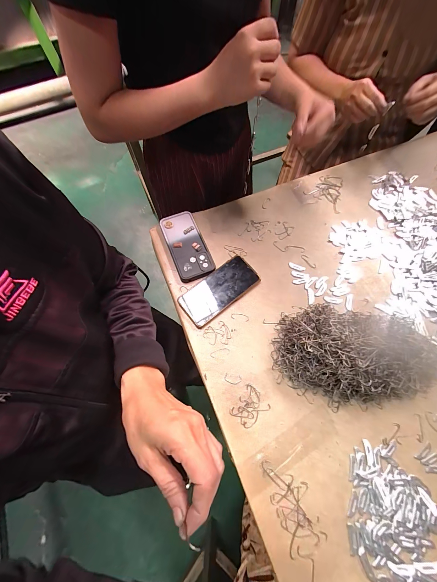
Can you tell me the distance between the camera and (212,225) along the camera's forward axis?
1.758 ft

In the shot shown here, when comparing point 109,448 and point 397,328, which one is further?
point 109,448

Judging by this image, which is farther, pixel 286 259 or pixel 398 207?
pixel 398 207

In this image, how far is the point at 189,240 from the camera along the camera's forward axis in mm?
503

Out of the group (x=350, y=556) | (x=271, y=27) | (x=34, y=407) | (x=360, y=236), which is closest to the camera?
(x=34, y=407)

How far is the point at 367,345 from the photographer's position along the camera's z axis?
345mm

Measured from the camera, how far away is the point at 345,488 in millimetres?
351

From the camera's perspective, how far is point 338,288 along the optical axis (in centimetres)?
47.6

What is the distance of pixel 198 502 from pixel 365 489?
33.1 centimetres

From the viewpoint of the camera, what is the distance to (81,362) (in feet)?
0.77

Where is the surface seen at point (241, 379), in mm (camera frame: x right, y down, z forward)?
(42, 162, 411)

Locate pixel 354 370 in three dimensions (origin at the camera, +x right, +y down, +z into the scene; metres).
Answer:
(0.208, 0.122, 0.344)

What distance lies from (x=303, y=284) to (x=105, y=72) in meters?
0.48

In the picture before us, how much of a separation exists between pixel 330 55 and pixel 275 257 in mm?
688

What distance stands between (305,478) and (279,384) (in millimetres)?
140

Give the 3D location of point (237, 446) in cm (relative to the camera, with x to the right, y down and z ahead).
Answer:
(3.1, 25.7, 37.2)

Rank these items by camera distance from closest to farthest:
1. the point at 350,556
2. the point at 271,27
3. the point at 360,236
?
the point at 271,27 < the point at 350,556 < the point at 360,236

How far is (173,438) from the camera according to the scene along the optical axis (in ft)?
0.62

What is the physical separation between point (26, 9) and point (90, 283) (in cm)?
233.9

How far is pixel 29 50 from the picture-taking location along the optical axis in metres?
1.57

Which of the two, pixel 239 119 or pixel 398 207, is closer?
pixel 239 119

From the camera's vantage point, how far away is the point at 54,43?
1563 millimetres

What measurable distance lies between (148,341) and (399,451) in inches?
17.43
